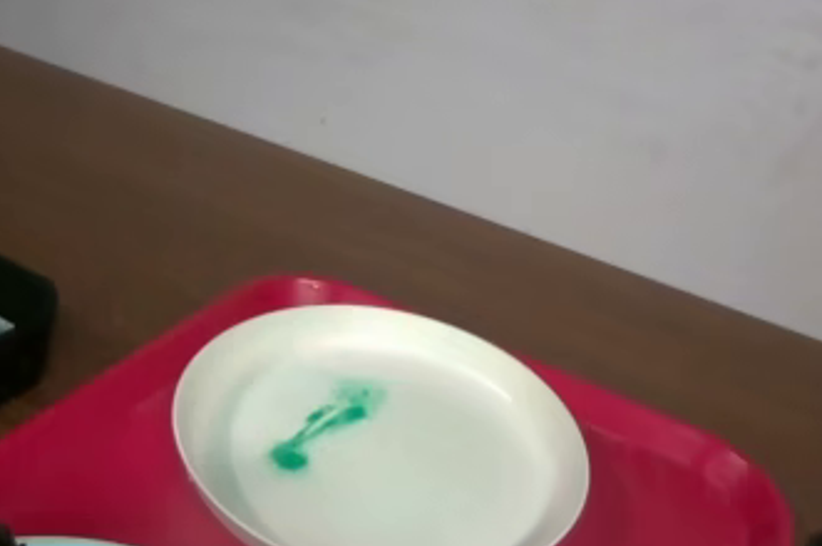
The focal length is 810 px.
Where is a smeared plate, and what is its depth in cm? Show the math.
Location: (381, 445)
Edges: (175, 410), (584, 492)
Apparent size = sqrt((584 - 175)^2 + (492 - 410)^2) = 417 px
Real size: about 18.6 cm
Depth = focal length * real size / apparent size = 810 * 18.6 / 417 = 36.1 cm
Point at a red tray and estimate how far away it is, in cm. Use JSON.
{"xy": [686, 519], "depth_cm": 38.0}
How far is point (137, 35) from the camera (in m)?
0.727
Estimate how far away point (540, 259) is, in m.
0.613
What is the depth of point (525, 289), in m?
0.566
